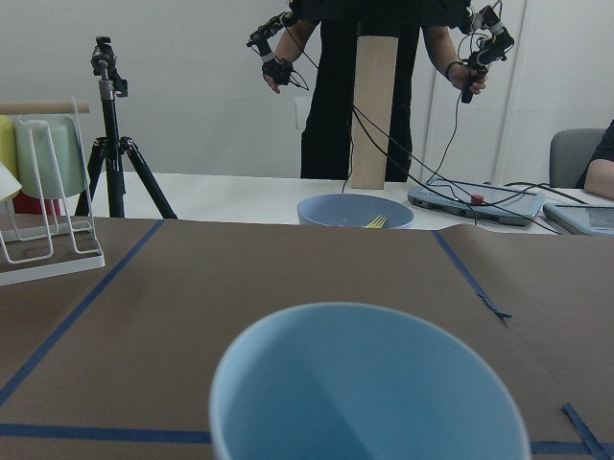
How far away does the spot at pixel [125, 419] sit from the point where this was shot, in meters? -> 0.296 meters.
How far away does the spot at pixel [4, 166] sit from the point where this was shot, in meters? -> 0.439 meters.
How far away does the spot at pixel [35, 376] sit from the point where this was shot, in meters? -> 0.330 meters.
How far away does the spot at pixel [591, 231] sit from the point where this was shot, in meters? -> 0.899 meters.
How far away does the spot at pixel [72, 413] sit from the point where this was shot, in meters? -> 0.298 meters.
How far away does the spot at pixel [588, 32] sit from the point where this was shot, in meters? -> 2.351 meters.
